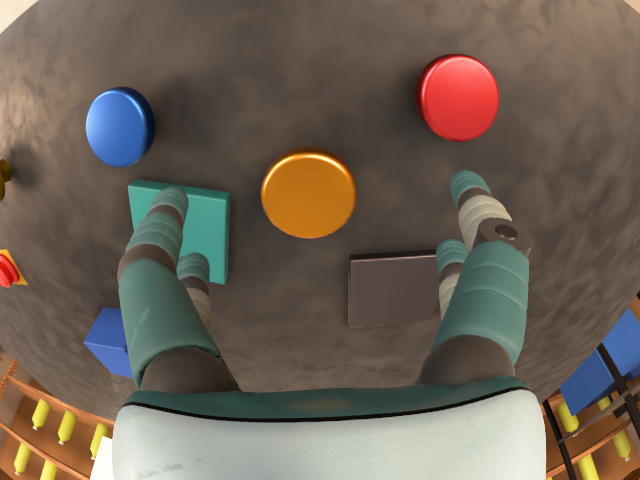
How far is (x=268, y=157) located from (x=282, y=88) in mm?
50

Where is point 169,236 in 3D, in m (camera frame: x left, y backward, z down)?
(0.049, -0.085, -0.001)

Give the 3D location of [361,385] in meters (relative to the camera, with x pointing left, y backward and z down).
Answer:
(-0.062, -0.388, 0.218)

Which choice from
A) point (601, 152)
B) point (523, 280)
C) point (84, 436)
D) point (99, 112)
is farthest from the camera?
point (84, 436)

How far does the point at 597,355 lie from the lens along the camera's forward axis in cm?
66.6

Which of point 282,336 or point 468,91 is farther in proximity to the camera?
point 282,336

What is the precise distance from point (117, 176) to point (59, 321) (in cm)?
34.3

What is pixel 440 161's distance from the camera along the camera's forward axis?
0.197 meters

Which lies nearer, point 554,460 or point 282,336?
point 282,336

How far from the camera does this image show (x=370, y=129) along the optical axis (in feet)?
0.604

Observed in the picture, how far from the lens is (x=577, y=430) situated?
61.1cm

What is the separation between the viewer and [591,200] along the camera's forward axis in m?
0.212

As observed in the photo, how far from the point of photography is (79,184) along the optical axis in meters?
0.195

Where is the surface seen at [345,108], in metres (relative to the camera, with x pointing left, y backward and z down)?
(-0.017, -0.176, -0.087)

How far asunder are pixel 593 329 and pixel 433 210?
1.775 feet

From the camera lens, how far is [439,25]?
14.0cm

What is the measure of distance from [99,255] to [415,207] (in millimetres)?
315

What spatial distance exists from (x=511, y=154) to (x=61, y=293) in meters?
0.545

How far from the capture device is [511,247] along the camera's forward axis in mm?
64

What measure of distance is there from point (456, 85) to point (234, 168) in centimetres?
15.9

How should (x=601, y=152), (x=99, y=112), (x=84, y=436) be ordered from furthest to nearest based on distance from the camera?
(x=84, y=436) → (x=601, y=152) → (x=99, y=112)

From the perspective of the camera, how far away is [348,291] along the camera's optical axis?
10.65 inches

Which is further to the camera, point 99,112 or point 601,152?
point 601,152
